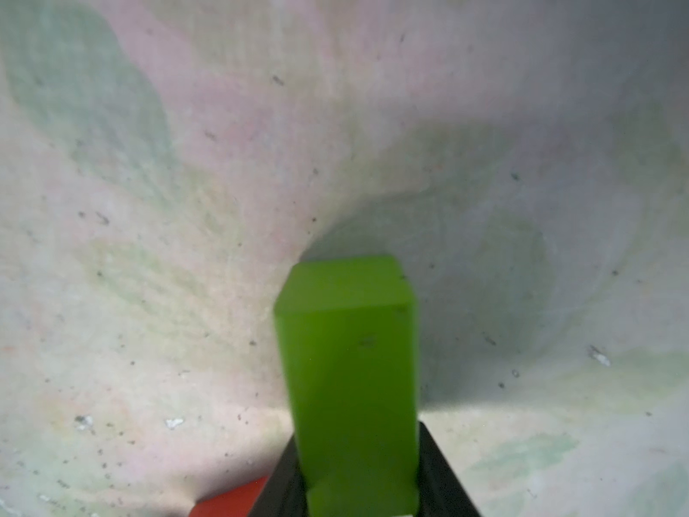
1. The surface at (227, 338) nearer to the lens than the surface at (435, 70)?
no
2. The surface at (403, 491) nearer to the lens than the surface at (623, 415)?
yes
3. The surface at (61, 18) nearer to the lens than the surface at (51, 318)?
yes
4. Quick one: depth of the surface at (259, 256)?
Approximately 8.6 cm.
